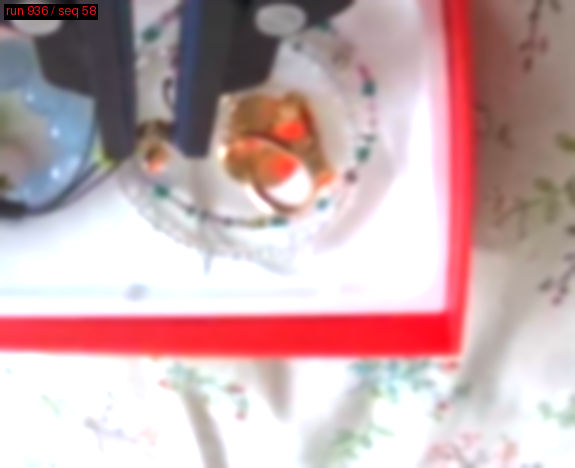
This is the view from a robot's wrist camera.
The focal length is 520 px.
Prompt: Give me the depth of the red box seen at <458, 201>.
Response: Roughly 13.2 centimetres.

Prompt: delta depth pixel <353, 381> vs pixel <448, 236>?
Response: Roughly 7.5 centimetres.

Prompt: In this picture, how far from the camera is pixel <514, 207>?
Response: Roughly 17.9 centimetres.

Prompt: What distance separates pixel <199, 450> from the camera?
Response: Roughly 25.3 centimetres.

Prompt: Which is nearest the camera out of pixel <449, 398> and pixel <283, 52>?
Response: Pixel <283, 52>.

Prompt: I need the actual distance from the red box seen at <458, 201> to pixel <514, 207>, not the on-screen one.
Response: Roughly 5.7 centimetres.

